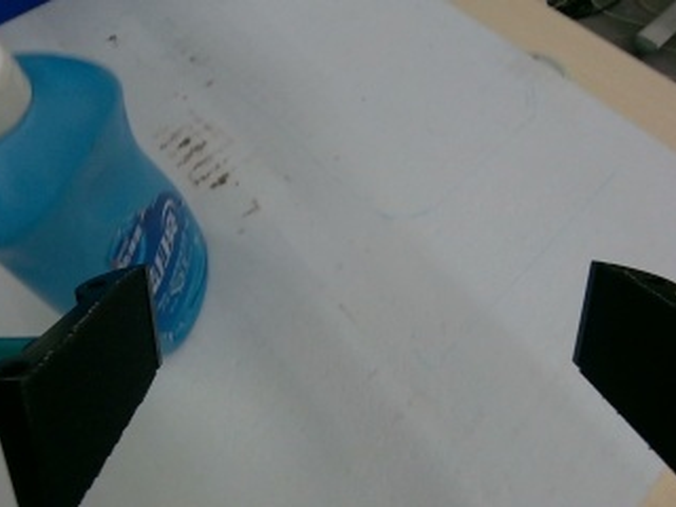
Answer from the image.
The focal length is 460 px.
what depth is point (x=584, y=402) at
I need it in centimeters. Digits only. 27.1
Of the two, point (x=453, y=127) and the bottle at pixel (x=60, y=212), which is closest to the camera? bottle at pixel (x=60, y=212)
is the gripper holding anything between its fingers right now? no, nothing between them
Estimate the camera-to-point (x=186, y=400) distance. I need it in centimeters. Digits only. 26.2
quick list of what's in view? blue bottle, two black gripper fingers, white tabletop
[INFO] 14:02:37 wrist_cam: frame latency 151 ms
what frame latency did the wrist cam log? 151 ms
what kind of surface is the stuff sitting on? white surface with dark smudges
